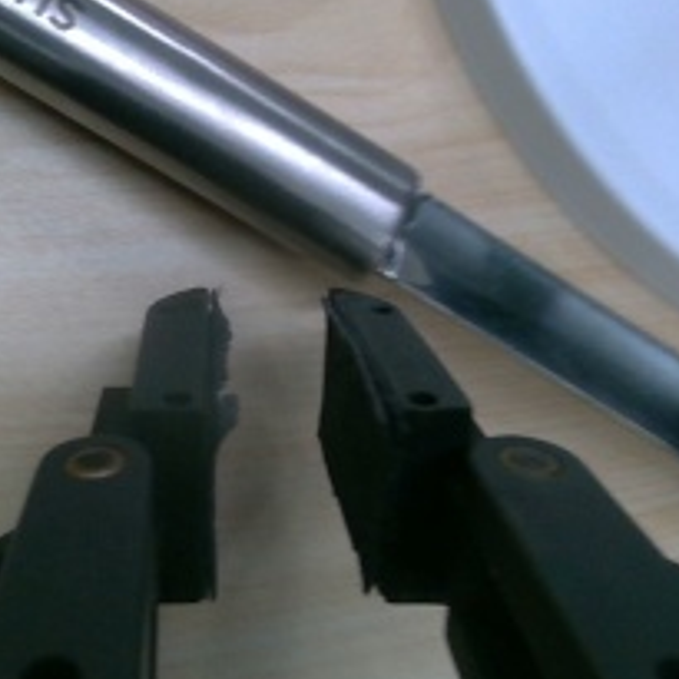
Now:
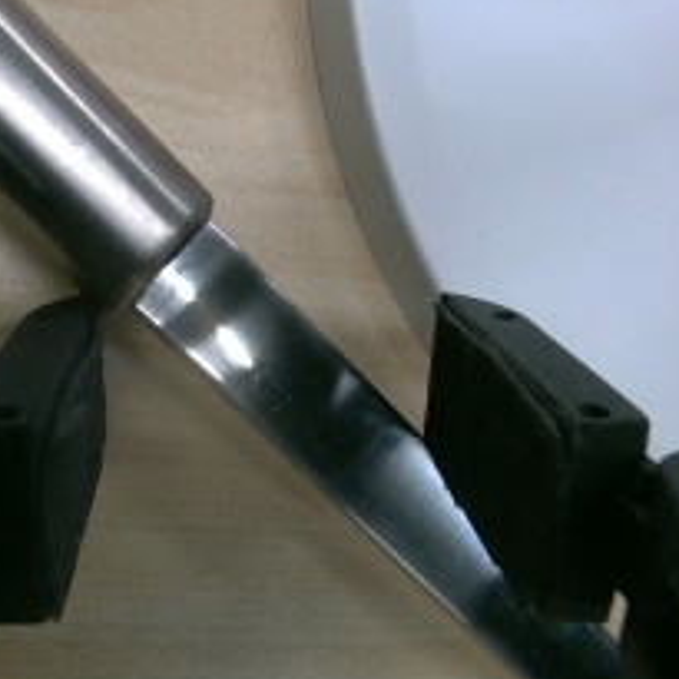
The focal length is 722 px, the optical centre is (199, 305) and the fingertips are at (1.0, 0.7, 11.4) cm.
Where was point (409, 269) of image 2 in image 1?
[583, 187]
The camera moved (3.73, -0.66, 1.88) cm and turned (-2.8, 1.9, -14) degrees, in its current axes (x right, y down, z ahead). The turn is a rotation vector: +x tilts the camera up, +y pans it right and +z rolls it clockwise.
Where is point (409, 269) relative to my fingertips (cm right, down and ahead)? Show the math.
Match in image 1: (583, 187)
Lens distortion: small
With the camera's turn undone = (583, 187) rotated by (2.8, -1.9, 14) degrees = (576, 246)
Disparity in x = 576 - 409 = 167 px
Pixels from centre = 576 - 199 = 377 px
Depth = (focal length * move right - pixels from centre * move ahead) / disparity = (722 * 3.73 - 377 * 1.88) / 167 = (2693.06 - 708.76) / 167 = 1984.3 / 167 = 11.9 cm
Right of the camera = (x - centre x) * depth / focal length = (409 - 199) * 11.9 / 722 = 3.5 cm
Down from the camera = (y - centre y) * depth / focal length = (269 - 305) * 11.9 / 722 = -0.6 cm
Offset = (right, down, depth) - fingertips = (3.5, -0.6, 11.9) - (1.0, 0.7, 11.4) = (2.5, -1.3, 0.5) cm
Between the fingers? maybe
